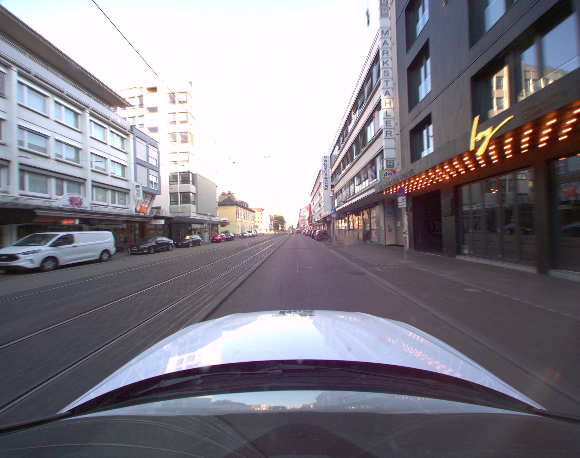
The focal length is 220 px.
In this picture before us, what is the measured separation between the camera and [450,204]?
9.23 metres

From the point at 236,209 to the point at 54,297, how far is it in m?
55.5

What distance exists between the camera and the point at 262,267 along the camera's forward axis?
8939 millimetres

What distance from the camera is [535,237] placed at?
591cm

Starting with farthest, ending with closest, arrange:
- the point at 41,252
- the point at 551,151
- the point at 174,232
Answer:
the point at 174,232, the point at 41,252, the point at 551,151

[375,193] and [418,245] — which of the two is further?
[375,193]

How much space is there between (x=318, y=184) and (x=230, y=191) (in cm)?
3241

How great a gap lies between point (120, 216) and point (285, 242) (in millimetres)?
15983

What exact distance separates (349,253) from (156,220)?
21.3 m

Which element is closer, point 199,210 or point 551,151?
point 551,151

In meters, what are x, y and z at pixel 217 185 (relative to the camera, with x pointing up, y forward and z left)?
(8.94, 46.61, 16.36)

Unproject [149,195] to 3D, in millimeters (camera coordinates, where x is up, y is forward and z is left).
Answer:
(3782, 25731, 17132)

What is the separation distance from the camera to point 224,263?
1026 centimetres

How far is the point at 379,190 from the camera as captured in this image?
12192 millimetres

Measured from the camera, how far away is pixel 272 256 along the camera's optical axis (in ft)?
42.2

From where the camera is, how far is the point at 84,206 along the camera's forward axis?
51.7ft

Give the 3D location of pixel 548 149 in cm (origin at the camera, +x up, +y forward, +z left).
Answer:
(196, 553, -650)

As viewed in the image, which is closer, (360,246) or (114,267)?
(114,267)

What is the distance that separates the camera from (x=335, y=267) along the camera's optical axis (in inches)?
348

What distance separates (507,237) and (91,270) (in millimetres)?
17908

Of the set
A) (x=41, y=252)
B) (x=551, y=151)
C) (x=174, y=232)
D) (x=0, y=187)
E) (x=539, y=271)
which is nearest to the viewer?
(x=551, y=151)

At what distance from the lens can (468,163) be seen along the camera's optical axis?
23.3ft

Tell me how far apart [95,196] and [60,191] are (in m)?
2.64
